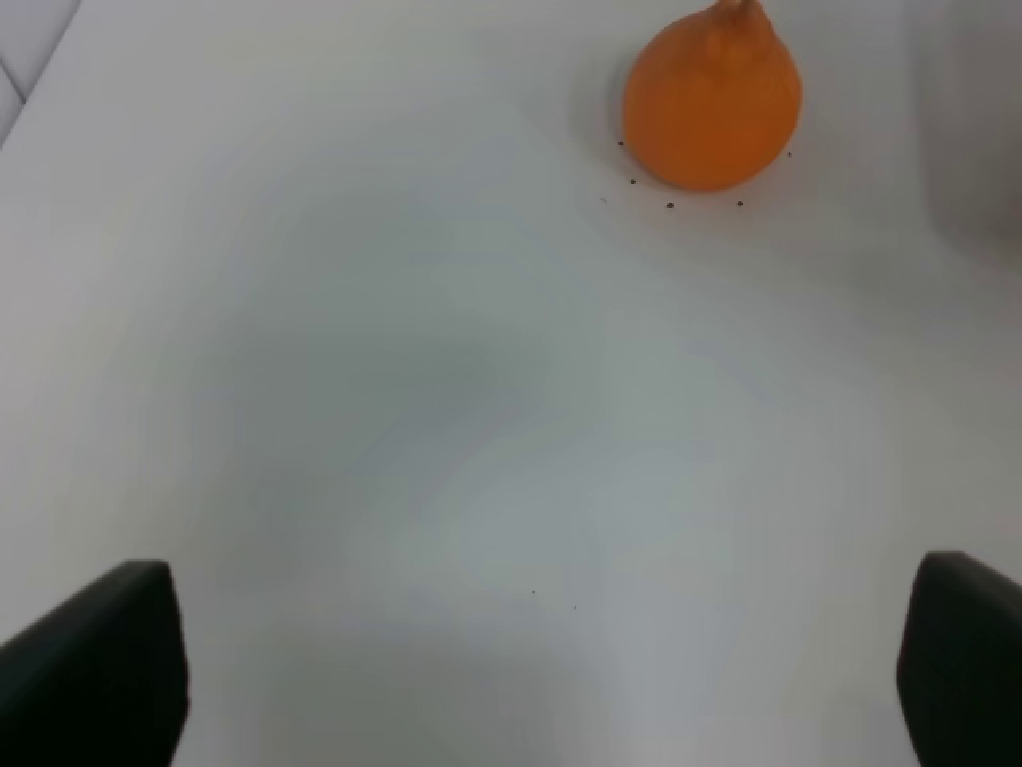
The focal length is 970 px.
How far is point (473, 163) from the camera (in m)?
0.491
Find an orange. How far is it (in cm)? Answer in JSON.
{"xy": [709, 95], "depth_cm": 42.7}
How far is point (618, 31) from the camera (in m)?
0.548
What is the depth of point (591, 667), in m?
0.347
